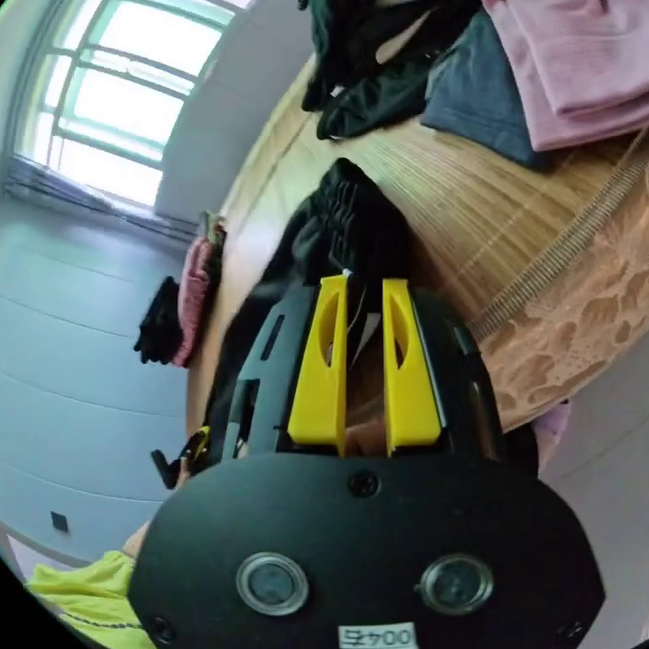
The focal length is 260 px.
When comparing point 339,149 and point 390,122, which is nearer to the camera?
point 390,122

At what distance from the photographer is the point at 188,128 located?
200.8 centimetres

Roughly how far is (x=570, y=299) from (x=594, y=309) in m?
0.029

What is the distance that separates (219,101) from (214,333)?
7.792 ft

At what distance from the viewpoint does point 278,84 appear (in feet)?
5.900

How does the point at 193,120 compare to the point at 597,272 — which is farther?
the point at 193,120

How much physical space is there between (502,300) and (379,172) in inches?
11.33

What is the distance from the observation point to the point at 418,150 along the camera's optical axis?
0.283 m

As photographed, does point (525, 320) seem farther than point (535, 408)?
No

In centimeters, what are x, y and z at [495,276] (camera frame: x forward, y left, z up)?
(17.9, -14.0, 3.8)

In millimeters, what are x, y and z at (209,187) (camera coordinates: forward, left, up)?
(2613, 1410, 1522)

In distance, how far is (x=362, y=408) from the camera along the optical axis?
0.288 m

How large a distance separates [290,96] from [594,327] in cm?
187.6

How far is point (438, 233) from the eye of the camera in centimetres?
23.7

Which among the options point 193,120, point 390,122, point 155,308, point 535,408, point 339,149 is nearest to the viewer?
point 535,408

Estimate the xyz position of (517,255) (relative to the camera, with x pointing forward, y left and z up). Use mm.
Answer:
(162, -153, 53)

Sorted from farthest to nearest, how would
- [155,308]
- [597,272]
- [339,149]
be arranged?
1. [155,308]
2. [339,149]
3. [597,272]

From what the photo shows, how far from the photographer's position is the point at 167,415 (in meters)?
2.071

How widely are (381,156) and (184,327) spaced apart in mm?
1401

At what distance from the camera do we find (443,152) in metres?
0.244

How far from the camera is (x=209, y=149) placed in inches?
88.26

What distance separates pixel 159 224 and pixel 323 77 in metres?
3.189

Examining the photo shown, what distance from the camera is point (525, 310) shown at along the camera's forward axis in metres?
0.161
